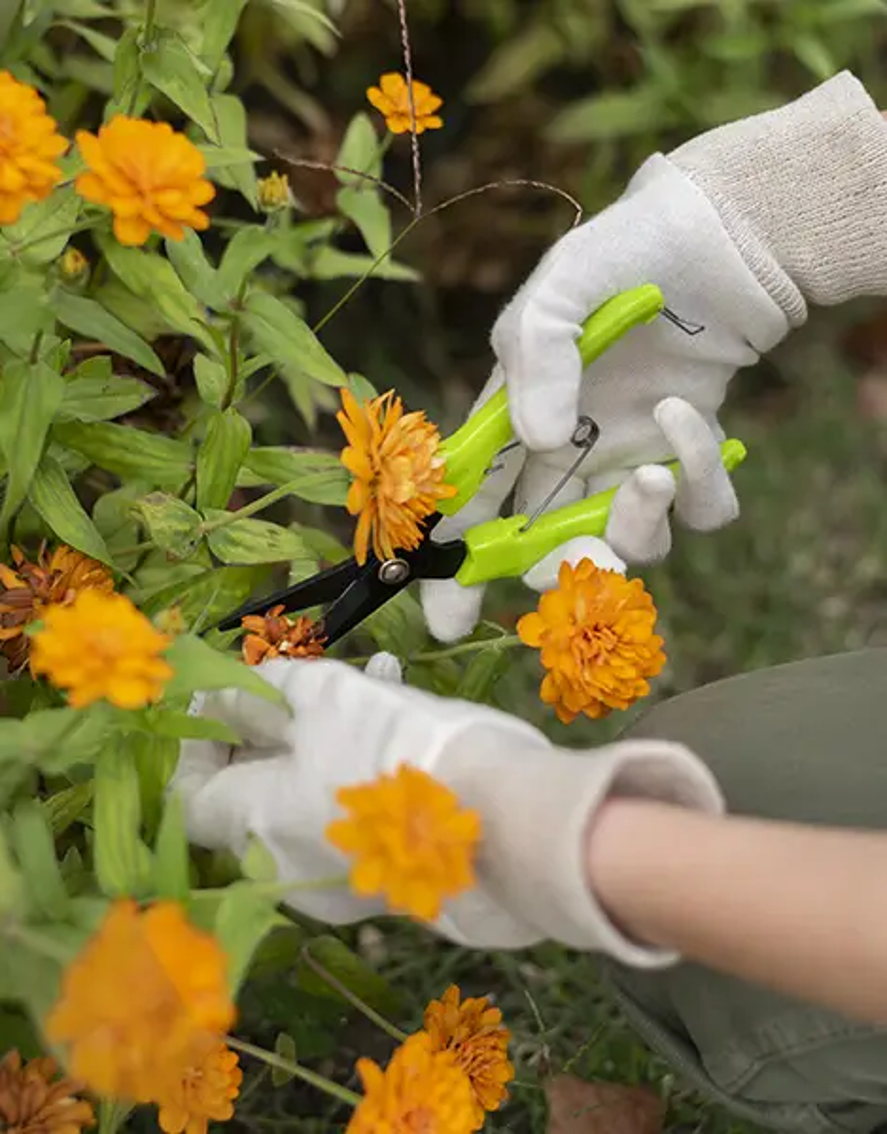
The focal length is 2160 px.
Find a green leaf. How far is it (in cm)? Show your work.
Location: (120, 828)
Endpoints: (114, 753), (123, 896)
Size in pixels = sqrt((123 - 114)**2 + (896 - 753)**2) = 143 px
Real size ~ 4.7 cm
Distance from the camera = focal length * real size / size in pixels = 2160 * 4.7 / 143 = 71.0 cm
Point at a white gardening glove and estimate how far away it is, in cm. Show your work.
Location: (454, 755)
Endpoints: (182, 747), (715, 811)
Size in pixels = sqrt((715 - 182)**2 + (811 - 747)**2) = 537 px
Real size ~ 16.9 cm
Distance from the camera = focal length * real size / size in pixels = 2160 * 16.9 / 537 = 68.0 cm
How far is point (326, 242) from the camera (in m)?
1.044
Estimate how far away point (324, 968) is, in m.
0.912
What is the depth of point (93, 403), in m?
0.833
